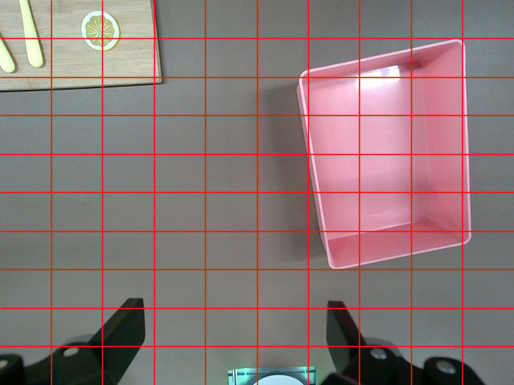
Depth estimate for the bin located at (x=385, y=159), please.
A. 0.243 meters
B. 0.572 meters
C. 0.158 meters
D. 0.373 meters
B. 0.572 meters

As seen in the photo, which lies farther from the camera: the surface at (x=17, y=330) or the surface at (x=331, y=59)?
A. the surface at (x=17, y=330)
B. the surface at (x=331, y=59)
A. the surface at (x=17, y=330)

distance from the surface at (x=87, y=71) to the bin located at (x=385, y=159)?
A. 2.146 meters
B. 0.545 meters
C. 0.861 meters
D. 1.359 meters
B. 0.545 meters

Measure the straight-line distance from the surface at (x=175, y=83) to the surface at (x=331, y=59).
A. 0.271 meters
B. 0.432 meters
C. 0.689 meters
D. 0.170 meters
A. 0.271 meters

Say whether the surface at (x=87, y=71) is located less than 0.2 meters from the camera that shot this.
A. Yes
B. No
B. No

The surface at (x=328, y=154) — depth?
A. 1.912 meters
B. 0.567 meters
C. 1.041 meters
B. 0.567 meters

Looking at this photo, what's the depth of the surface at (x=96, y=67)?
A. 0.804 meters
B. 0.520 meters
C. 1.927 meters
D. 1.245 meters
B. 0.520 meters

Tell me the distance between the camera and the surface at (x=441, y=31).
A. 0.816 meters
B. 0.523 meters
B. 0.523 meters

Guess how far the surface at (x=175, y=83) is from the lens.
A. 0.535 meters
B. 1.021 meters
A. 0.535 meters

